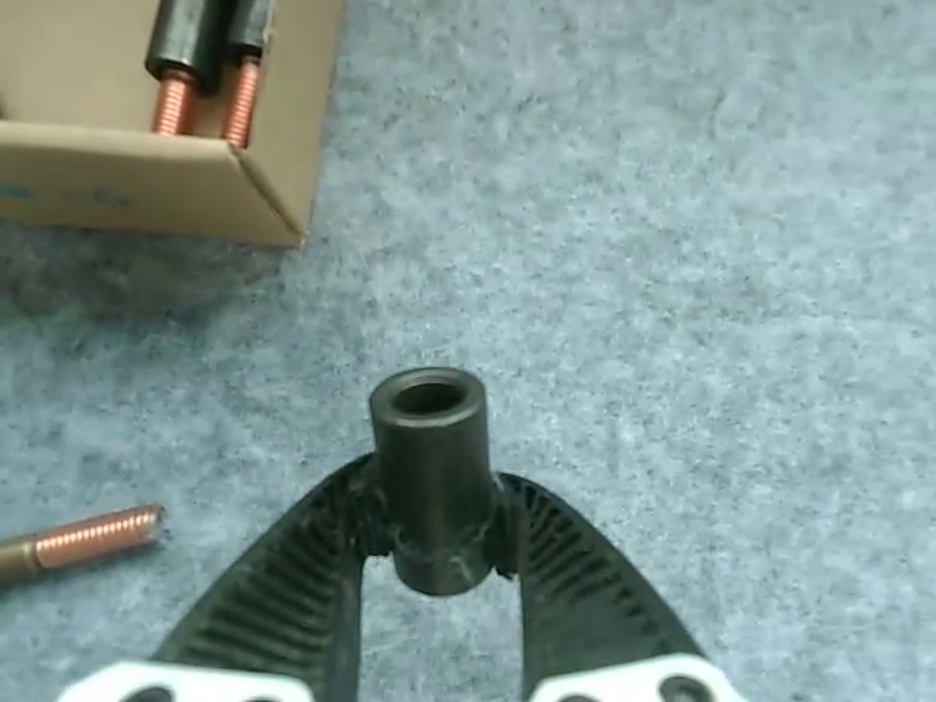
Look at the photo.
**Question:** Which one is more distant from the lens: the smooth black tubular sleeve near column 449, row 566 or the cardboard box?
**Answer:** the cardboard box

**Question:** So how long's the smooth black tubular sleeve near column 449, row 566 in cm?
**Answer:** Maybe 3.8 cm.

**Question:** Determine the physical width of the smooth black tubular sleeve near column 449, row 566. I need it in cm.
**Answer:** That'd be about 1.8 cm.

